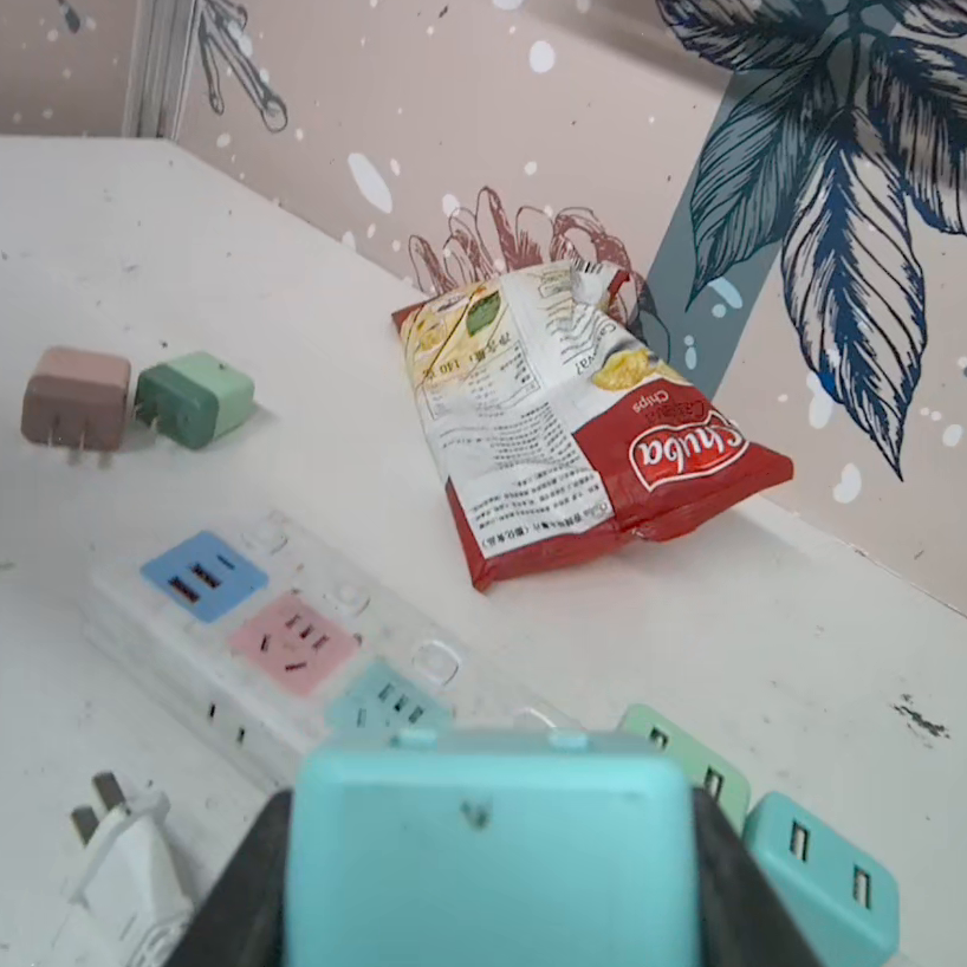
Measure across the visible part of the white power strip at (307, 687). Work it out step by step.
Real size ≈ 7.8 cm
Endpoints: (246, 772), (381, 585)
Size in the image = √((381 − 246)² + (772 − 585)²) = 231 px
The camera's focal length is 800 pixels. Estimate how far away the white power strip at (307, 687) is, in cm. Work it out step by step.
Depth = focal length × real size ÷ size in the image = 800 × 7.8 ÷ 231 = 27.0 cm
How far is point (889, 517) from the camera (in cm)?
58.2
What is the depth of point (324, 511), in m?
0.394
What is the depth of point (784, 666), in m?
0.414
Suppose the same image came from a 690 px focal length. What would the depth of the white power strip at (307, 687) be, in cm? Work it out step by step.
Depth = focal length × real size ÷ size in the image = 690 × 7.8 ÷ 231 = 23.3 cm
